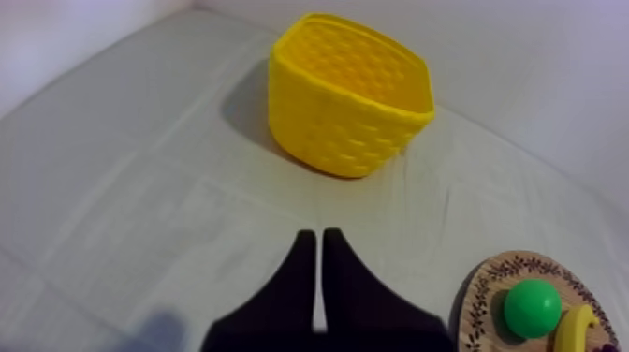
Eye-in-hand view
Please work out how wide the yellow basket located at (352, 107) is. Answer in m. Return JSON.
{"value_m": 0.176}

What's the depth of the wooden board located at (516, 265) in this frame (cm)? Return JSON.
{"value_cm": 41.2}

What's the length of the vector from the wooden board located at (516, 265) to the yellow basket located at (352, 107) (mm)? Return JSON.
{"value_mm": 298}

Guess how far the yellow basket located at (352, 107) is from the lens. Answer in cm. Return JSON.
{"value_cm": 35.6}

